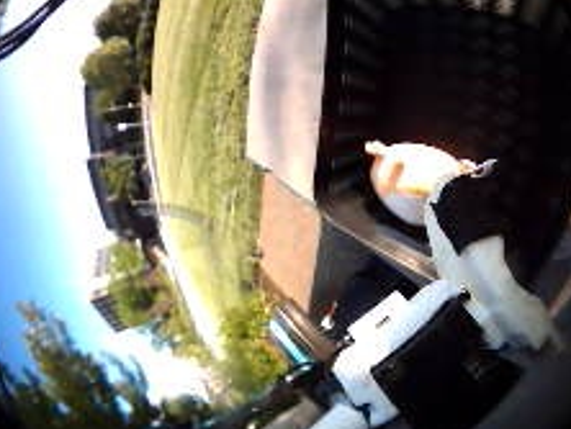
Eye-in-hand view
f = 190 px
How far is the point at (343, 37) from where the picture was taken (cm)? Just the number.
17.8
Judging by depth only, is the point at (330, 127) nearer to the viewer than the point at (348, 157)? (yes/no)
yes
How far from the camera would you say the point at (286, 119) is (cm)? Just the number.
46.4
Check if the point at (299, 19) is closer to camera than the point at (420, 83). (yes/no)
no
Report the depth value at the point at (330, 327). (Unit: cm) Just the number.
60.6
